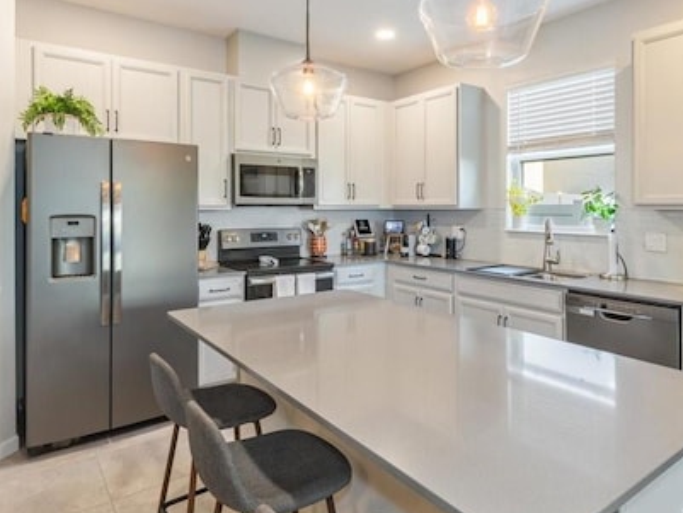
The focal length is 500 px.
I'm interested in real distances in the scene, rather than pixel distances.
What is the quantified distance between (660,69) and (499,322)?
187 cm

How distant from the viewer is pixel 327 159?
4467 mm

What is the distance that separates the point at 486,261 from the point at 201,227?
2403 mm

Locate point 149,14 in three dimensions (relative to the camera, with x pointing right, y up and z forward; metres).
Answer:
(-1.44, 1.83, 3.67)

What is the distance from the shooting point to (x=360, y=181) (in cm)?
466

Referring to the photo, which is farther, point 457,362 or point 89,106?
point 89,106

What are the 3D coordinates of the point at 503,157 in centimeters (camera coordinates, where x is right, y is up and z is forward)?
(136, 84, 404)

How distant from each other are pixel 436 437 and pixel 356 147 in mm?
3757

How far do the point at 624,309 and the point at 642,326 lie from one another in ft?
0.42

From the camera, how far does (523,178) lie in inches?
158

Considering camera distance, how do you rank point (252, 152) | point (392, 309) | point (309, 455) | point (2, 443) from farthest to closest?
point (252, 152) → point (2, 443) → point (392, 309) → point (309, 455)

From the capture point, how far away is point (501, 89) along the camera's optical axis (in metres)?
4.00

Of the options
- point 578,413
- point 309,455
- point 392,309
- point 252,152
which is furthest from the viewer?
point 252,152

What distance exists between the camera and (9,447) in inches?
120

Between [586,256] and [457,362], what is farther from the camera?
[586,256]

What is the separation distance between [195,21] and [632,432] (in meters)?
3.91

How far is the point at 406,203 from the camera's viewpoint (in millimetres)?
4602

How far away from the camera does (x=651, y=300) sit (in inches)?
102

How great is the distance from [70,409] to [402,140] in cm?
330

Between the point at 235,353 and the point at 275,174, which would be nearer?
the point at 235,353

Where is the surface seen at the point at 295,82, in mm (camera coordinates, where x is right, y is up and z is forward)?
(-218, 843, 2345)

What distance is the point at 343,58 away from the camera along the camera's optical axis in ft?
15.3

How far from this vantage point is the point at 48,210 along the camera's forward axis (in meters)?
2.91
